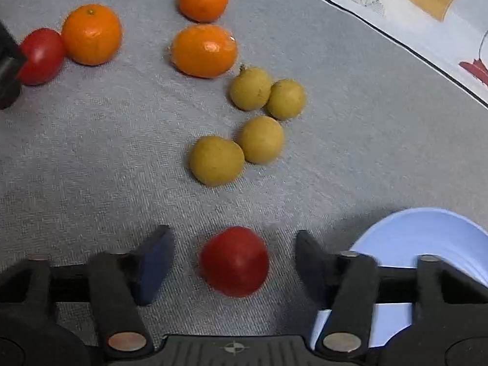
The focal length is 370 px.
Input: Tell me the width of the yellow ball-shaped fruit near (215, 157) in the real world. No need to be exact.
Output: 27 mm.
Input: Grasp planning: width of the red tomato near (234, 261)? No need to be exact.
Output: 30 mm.
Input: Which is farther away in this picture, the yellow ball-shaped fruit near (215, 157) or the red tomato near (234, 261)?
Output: The yellow ball-shaped fruit.
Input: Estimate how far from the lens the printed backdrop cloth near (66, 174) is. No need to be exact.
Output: 169 mm.
